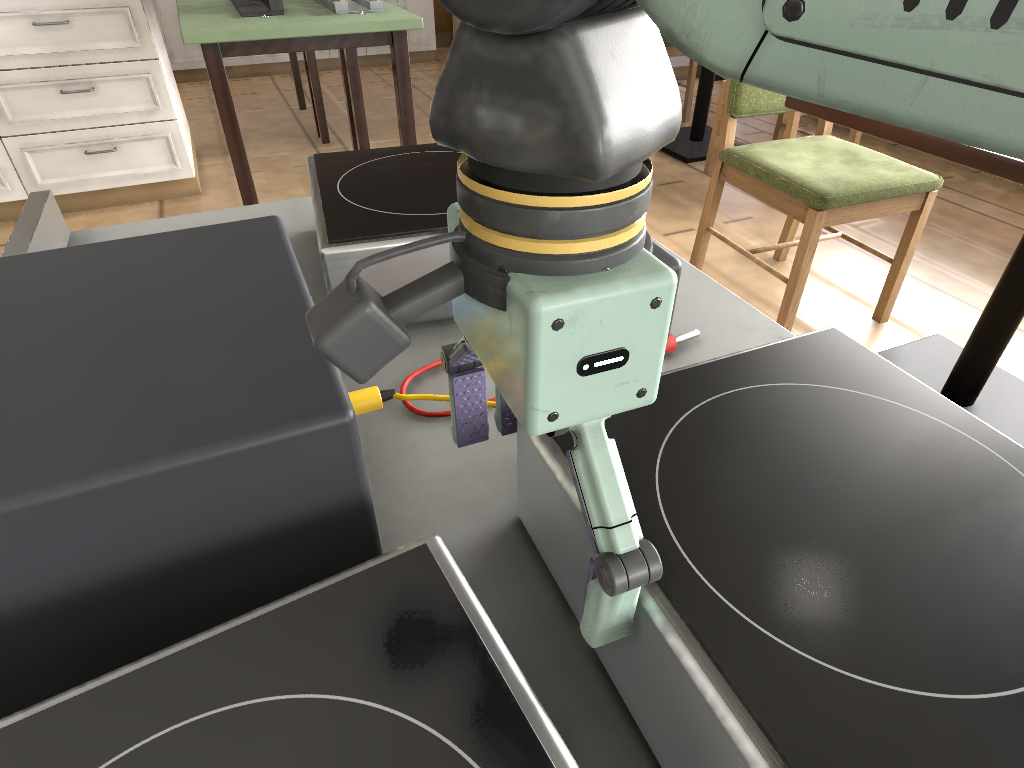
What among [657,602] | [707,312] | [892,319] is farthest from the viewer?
[892,319]

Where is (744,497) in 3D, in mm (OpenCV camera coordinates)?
(102, 50, 276)

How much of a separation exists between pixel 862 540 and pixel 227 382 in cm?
27.5

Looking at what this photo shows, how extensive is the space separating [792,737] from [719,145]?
2.077m

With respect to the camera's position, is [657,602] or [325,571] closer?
[657,602]

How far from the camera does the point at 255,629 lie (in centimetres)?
22.6

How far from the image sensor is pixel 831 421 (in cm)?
31.7

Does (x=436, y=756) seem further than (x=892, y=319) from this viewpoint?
No

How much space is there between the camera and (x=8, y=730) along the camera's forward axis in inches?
7.81

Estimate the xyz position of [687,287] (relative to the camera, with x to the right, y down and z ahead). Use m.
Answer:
(0.167, -0.092, 0.598)

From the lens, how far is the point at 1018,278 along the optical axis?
1451mm

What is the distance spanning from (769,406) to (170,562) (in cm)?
29.0

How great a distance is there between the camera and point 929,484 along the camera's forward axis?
0.282m

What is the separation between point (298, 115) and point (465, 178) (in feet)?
14.592

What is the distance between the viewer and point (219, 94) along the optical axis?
5.506 ft

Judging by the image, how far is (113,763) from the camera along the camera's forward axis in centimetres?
19.1

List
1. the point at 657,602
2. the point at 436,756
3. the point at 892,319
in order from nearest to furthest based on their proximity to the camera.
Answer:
the point at 436,756, the point at 657,602, the point at 892,319

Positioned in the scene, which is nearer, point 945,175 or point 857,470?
point 857,470

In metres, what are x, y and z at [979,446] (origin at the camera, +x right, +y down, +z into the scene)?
(0.225, 0.030, 0.302)

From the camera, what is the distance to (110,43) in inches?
97.28

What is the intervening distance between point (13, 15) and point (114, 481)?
9.895 ft

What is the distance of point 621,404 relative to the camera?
219 mm

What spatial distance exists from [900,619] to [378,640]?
0.620ft
